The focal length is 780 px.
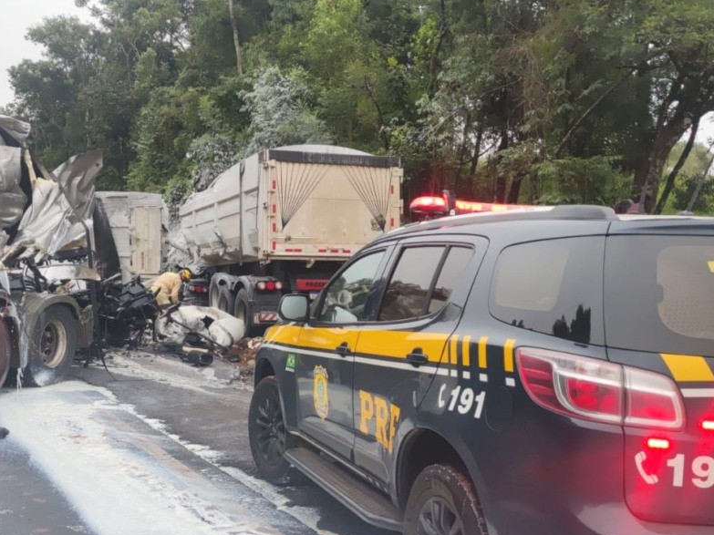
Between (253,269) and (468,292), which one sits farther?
(253,269)

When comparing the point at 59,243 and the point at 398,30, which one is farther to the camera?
the point at 398,30

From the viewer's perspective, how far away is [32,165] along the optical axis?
8.63m

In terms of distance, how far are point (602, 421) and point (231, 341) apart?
10681mm

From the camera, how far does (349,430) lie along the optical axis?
165 inches

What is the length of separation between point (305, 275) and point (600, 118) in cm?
749

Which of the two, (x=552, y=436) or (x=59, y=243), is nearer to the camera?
(x=552, y=436)

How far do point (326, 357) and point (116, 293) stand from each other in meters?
7.97

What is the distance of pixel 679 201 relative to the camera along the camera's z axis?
1946 centimetres

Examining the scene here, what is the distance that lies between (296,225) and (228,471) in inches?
310

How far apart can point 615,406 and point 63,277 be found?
869cm

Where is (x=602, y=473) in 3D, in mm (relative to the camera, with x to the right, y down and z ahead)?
(774, 656, 2580)

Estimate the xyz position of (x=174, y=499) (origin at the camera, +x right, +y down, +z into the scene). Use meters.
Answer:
(-1.19, 1.52, 5.01)

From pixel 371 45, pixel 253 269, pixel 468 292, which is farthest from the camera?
pixel 371 45

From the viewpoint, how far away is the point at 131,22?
41329 mm

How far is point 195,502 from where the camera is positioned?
4.98 m

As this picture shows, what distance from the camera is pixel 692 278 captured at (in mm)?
2821

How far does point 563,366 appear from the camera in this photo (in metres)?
2.73

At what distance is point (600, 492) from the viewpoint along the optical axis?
258 centimetres

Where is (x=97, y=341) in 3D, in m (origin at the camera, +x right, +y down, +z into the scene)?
(-3.78, 1.08, 11.05)

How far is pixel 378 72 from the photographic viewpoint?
21727 millimetres

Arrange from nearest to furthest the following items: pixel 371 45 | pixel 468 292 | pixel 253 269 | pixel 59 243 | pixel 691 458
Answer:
1. pixel 691 458
2. pixel 468 292
3. pixel 59 243
4. pixel 253 269
5. pixel 371 45

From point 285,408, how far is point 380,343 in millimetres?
1478
